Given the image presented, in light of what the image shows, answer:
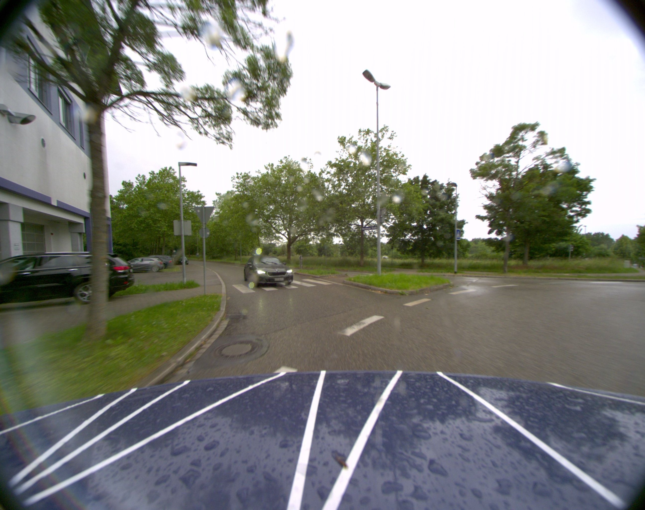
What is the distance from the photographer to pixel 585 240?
111ft

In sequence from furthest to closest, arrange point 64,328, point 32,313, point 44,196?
1. point 44,196
2. point 32,313
3. point 64,328

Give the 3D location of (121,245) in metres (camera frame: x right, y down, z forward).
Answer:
(-36.33, -2.06, 40.59)

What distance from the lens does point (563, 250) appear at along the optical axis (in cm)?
3539

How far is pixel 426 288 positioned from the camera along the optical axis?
9.01m

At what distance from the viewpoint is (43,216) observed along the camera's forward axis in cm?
1421

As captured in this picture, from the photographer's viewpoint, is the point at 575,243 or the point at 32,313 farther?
the point at 575,243

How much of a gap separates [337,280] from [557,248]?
1699 inches

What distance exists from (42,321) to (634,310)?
52.1ft

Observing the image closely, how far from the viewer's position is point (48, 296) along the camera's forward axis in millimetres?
6995

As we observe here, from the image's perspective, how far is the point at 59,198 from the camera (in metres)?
14.5

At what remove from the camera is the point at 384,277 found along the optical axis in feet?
33.5

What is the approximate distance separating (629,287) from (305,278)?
15.7 metres

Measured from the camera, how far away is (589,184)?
16.5 m

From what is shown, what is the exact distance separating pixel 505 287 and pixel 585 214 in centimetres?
1413

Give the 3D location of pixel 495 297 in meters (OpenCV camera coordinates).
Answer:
(6.17, 1.43, 8.12)

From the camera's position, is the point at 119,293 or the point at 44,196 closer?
the point at 119,293

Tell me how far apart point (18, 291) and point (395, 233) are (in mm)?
26386

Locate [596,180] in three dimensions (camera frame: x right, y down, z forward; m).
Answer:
(19.55, -5.53, 16.22)

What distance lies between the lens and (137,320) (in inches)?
213

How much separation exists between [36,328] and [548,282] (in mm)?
19870

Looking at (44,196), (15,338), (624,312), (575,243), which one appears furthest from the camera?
(575,243)
